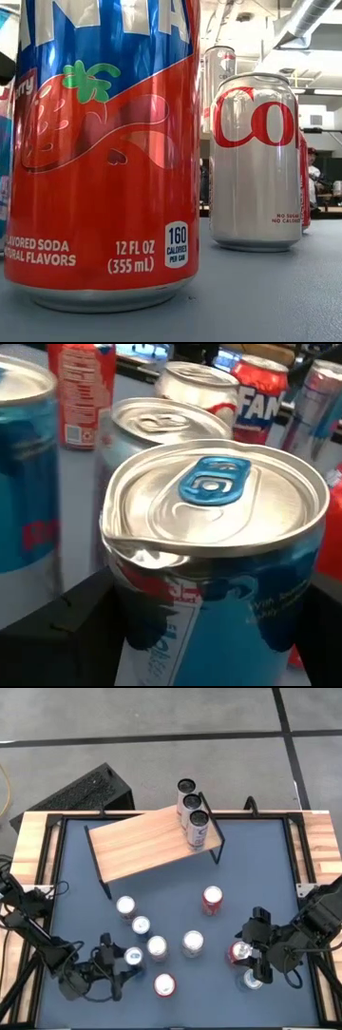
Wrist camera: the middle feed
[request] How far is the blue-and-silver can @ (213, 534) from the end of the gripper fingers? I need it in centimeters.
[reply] Approximately 5 cm
